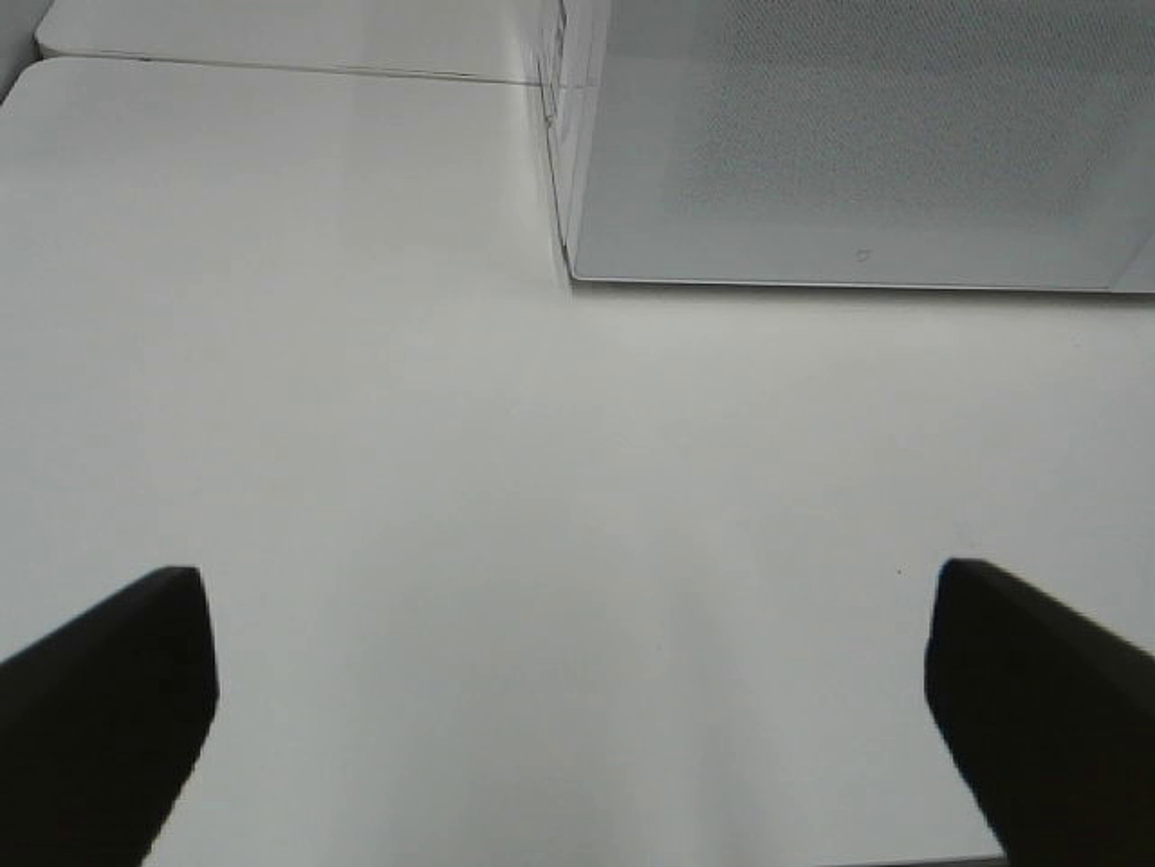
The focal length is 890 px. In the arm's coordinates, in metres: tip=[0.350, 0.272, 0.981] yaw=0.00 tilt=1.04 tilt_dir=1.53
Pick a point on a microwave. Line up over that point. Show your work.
Microwave: pixel (850, 145)
Going straight down, the gripper lands: below the picture
Offset right in the picture ≈ 0.157 m
Offset up in the picture ≈ 0.336 m
Picture right, in the arm's axes = (cos(yaw), sin(yaw)) = (cos(0.00), sin(0.00)) = (1.000, 0.000)
Picture up, in the arm's axes = (-sin(yaw), cos(yaw)) = (0.000, 1.000)
Move = offset right × picture right + offset up × picture up = 0.157 × (1.000, 0.000) + 0.336 × (0.000, 1.000) = (0.157, 0.336) m
Goal = tip + move = (0.350, 0.272) + (0.157, 0.336) = (0.507, 0.608) m
Distance to move = √(0.157² + 0.336²) = 0.371 m
Lined up already (within 0.02 m)? 0.371 ≥ 0.02, so no
